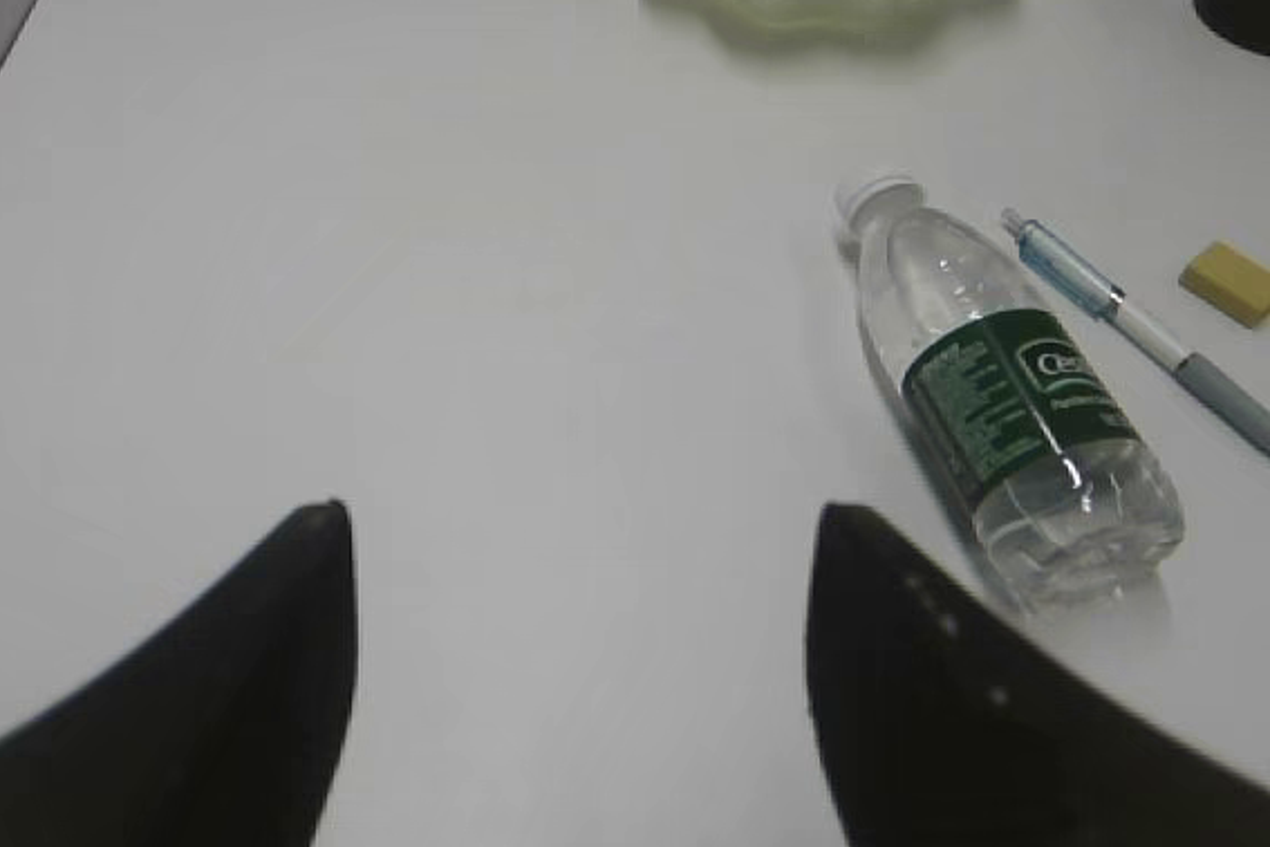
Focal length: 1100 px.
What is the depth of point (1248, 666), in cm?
34.8
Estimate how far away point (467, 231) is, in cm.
48.8
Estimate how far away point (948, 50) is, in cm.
55.5
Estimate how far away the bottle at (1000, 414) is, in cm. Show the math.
Real size ≈ 16.6 cm
Opposite edges: (855, 197), (1117, 590)
Size in the image = √((1117 - 855)² + (590 - 197)²) = 472 px
Distance from the camera = focal length · real size / size in the image = 1100 · 16.6 / 472 = 38.7 cm
